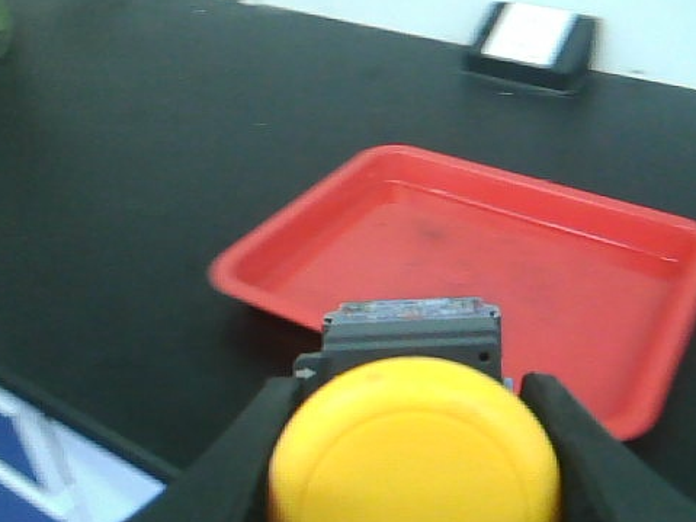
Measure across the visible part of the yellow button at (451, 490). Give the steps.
True size ≈ 3.6 cm
Edge pixels: (270, 490), (560, 490)
Size in the image = 560 − 270 = 290 px
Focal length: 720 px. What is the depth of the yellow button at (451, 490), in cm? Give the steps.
Distance = focal length × true size ÷ size in the image = 720 × 3.6 ÷ 290 = 8.9 cm
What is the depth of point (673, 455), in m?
0.433
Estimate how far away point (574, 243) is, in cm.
61.8
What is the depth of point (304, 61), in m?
0.979
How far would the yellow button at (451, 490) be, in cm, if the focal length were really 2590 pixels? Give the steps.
Distance = focal length × true size ÷ size in the image = 2590 × 3.6 ÷ 290 = 32.2 cm
